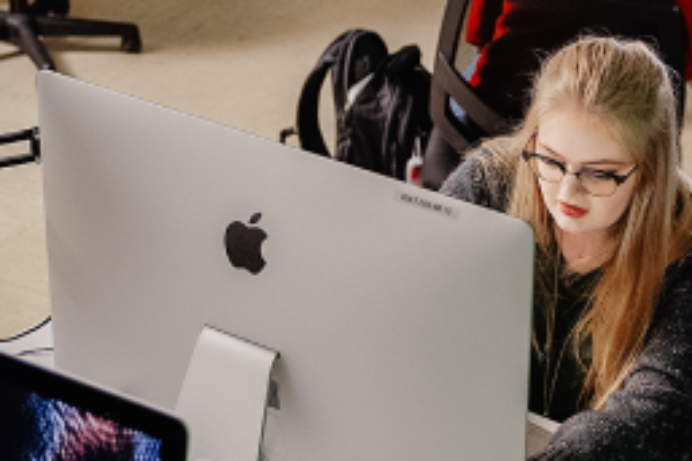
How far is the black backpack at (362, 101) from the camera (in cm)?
336.9
